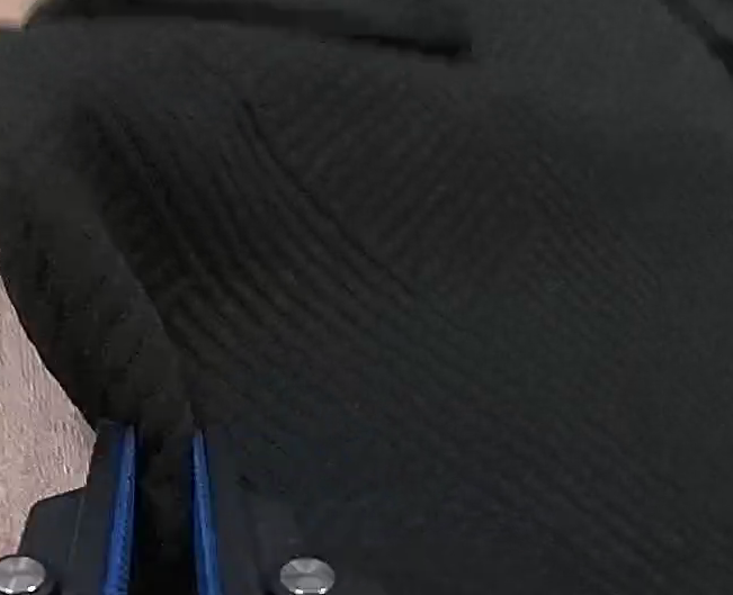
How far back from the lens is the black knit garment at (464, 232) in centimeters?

19.2 cm

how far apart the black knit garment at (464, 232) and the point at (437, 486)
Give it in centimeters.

7.2 cm

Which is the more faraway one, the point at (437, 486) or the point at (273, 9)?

the point at (273, 9)

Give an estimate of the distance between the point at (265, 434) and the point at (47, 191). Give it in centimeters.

7.0 cm

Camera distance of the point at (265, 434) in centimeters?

14.5 cm

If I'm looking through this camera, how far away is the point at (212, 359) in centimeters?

14.9 cm

